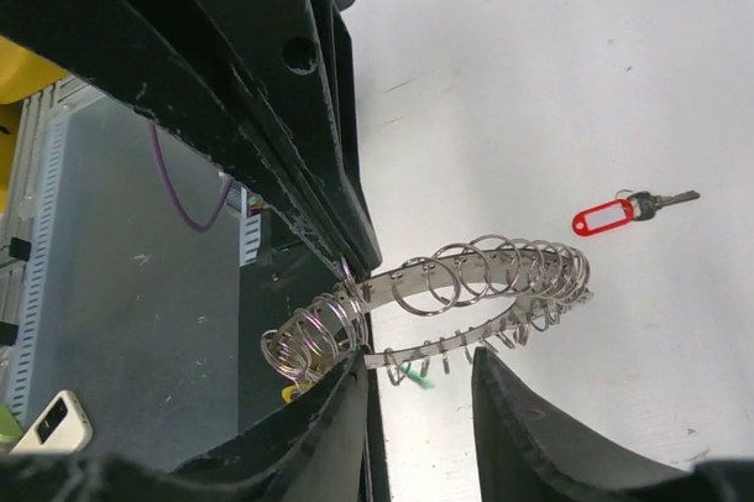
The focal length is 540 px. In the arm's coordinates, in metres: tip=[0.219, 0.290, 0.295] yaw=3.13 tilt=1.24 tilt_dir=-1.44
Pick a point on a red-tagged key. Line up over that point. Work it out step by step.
Red-tagged key: at (609, 215)
Spot straight below the gripper: (573, 434)
Offset right in the picture ≈ 0.045 m
Offset up in the picture ≈ 0.169 m
Picture right, in the arm's axes = (cos(yaw), sin(yaw)) = (cos(3.13), sin(3.13)) = (-1.000, 0.012)
Picture up, in the arm's axes = (-sin(yaw), cos(yaw)) = (-0.012, -1.000)
Move = offset right · picture right + offset up · picture up = 0.045 · (-1.000, 0.012) + 0.169 · (-0.012, -1.000) = (-0.047, -0.168) m
New position = tip + move = (0.219, 0.290) + (-0.047, -0.168) = (0.172, 0.122) m
Distance to move = √((-0.047)² + (-0.168)²) = 0.174 m
Lined up before the move (within 0.02 m)? 0.174 ≥ 0.02, so no
